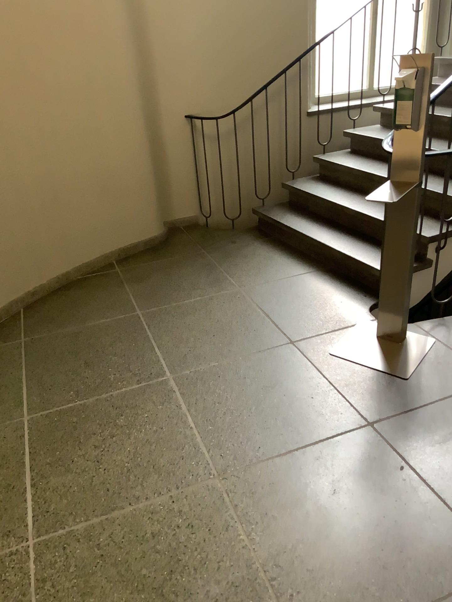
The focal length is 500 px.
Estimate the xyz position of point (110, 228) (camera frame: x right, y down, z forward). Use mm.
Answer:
(-862, -500, 3766)

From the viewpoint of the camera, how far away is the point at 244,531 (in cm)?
166

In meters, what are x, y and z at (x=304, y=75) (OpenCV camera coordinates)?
(0.69, -1.93, 4.40)

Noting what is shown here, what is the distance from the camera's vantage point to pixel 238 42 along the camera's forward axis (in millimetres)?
4004

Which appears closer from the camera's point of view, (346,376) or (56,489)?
(56,489)

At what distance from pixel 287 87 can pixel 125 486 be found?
3.56 m

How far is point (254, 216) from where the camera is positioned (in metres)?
4.48

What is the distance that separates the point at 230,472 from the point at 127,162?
2.59 m

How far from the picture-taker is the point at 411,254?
2.53 meters

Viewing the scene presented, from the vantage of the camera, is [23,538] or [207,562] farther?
[23,538]

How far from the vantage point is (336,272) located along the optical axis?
3.39 metres

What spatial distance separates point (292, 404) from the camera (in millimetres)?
2219

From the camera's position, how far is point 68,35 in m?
3.12

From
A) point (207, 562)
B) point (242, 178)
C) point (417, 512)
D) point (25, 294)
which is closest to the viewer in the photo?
point (207, 562)

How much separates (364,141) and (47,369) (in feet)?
10.2

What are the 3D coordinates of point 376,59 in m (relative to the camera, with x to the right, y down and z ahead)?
(1.27, -1.97, 4.17)

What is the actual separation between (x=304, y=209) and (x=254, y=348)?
1.93 m

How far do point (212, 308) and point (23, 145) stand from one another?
1518 millimetres

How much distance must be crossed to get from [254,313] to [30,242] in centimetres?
152

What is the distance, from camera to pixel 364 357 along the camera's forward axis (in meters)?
2.49

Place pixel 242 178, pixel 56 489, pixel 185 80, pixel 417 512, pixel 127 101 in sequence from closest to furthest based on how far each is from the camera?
pixel 417 512 → pixel 56 489 → pixel 127 101 → pixel 185 80 → pixel 242 178

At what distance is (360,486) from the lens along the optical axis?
5.87 ft

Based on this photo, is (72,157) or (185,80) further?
(185,80)
